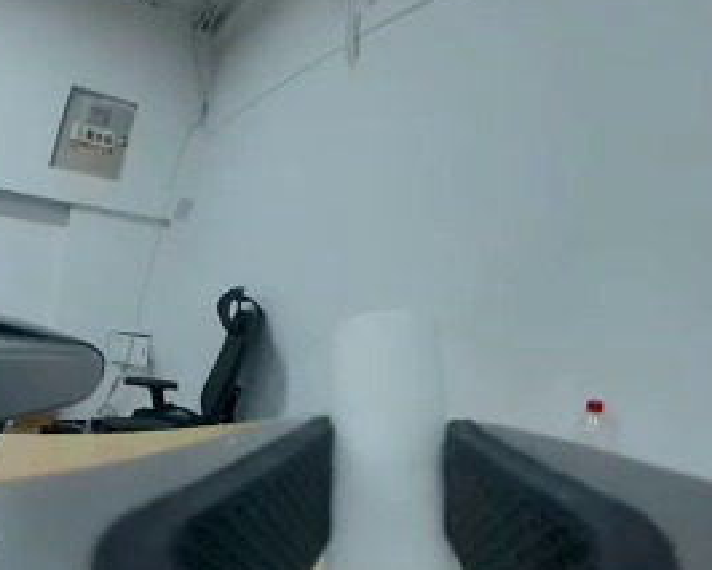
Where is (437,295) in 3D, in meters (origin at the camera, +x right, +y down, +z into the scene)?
(0.213, 0.031, 1.047)

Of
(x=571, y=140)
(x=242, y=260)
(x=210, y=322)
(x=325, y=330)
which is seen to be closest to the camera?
(x=571, y=140)

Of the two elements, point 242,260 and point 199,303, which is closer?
point 242,260

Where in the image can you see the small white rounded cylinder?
(386, 458)

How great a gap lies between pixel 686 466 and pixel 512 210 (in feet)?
2.127

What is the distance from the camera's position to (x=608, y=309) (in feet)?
2.343

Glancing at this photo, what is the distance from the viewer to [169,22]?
8.162ft

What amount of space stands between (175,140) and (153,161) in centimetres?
22.1

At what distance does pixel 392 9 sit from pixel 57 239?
2.436m

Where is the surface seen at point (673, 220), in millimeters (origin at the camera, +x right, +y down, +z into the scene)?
(596, -104, 620)

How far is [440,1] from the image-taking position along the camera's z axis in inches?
43.47

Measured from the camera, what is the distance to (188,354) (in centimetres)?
226.0

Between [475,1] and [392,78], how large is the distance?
37.8 cm

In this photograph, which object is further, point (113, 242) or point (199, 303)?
point (113, 242)

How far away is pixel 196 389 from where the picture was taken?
2.133 m

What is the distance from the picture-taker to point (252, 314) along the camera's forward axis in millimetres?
1671

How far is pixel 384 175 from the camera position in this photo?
4.063 feet

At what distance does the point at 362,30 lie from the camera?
1.397 m
